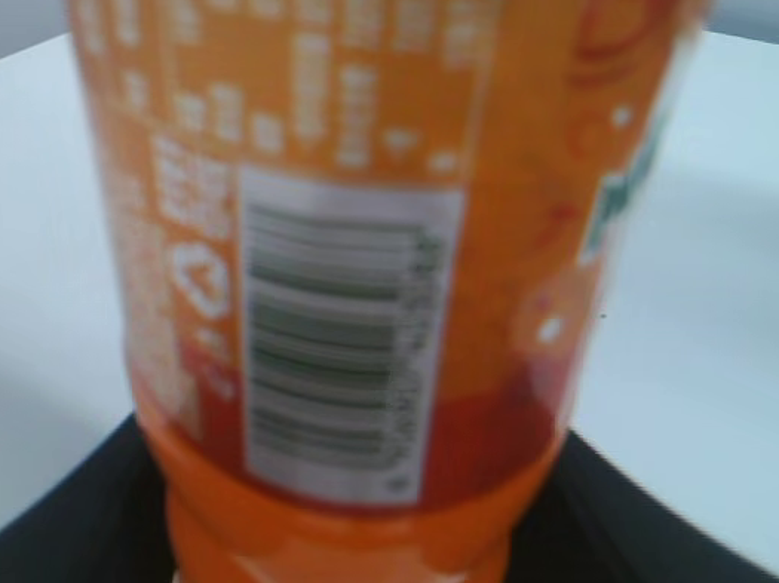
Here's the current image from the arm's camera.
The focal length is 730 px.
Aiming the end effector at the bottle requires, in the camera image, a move up.
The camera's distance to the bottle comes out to 0.046 m.
